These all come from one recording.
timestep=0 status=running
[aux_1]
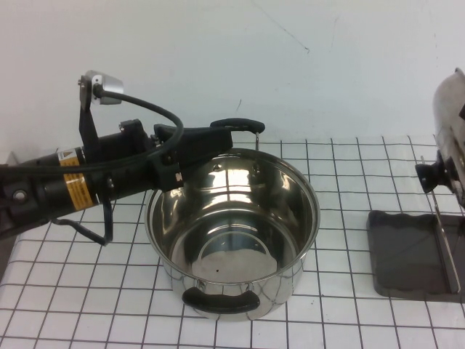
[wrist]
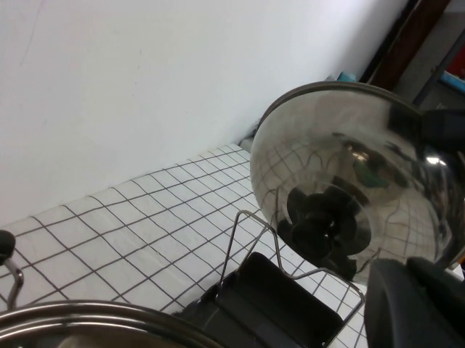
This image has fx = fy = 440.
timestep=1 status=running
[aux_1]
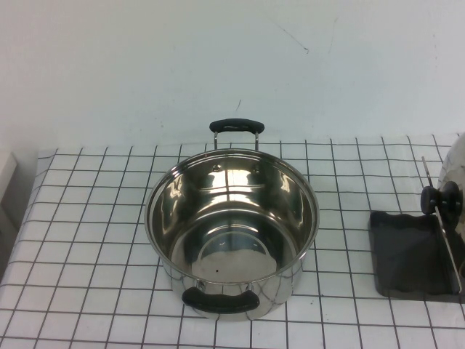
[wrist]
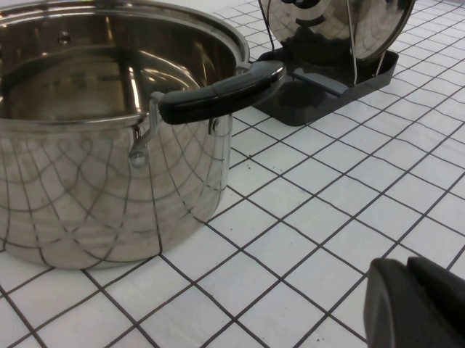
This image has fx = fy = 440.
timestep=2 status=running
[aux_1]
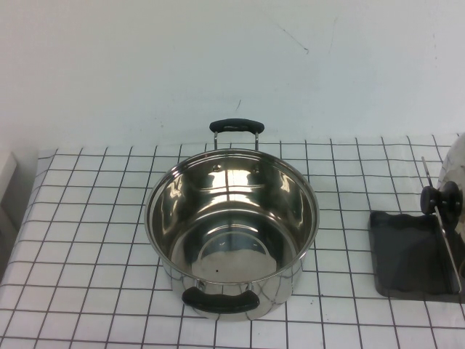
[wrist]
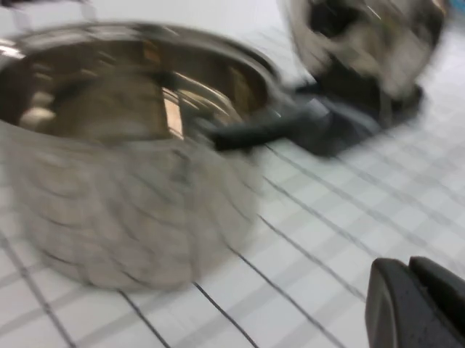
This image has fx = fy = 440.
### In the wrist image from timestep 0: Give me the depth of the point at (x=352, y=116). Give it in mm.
around 349 millimeters

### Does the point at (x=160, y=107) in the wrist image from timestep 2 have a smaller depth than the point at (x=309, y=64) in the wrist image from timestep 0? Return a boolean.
true

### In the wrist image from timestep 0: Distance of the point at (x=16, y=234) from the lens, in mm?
around 502 millimeters

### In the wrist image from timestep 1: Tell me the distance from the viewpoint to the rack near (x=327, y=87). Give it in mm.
around 545 millimeters

